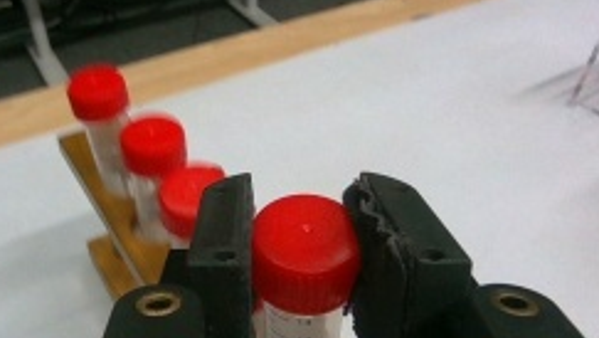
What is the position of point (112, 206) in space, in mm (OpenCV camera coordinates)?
(-74, 15, 206)

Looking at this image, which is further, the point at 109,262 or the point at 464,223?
the point at 464,223

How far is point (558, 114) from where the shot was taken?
0.445 meters

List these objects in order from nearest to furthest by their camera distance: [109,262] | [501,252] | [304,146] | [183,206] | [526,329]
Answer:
[526,329]
[183,206]
[109,262]
[501,252]
[304,146]

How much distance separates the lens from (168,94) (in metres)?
0.464

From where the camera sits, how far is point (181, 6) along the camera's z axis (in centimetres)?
203.3

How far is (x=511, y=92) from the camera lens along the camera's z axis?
0.467 m

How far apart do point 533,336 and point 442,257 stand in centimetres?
1.5

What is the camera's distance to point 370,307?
0.084 metres

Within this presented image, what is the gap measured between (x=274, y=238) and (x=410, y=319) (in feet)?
0.080

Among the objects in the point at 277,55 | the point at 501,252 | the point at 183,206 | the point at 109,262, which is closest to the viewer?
the point at 183,206

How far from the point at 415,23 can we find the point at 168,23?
1514 mm

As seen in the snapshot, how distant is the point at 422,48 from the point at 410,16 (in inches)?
4.55

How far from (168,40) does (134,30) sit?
0.148 m

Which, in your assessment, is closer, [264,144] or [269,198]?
[269,198]

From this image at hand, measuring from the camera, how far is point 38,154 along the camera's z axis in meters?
0.360

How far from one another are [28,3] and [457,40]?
1.399 m

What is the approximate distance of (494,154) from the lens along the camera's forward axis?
39.8cm

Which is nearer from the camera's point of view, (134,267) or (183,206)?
(183,206)

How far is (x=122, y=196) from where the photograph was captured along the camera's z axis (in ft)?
0.690

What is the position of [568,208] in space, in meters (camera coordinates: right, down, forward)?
(0.172, 0.026, 0.358)

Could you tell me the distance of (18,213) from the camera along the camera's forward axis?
1.030 feet

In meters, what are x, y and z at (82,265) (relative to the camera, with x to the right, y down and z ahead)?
(-0.122, 0.054, 0.288)
